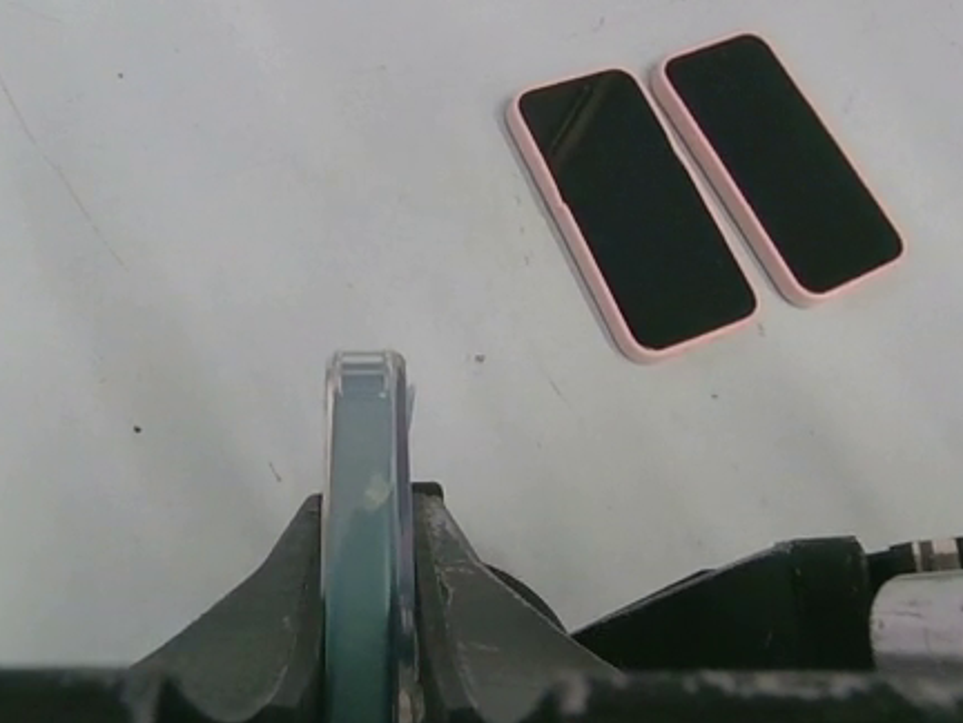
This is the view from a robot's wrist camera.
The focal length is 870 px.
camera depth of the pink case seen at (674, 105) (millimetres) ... 446
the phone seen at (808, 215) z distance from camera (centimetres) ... 43
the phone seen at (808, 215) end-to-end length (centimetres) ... 15
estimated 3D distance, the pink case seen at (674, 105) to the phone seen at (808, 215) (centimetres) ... 9
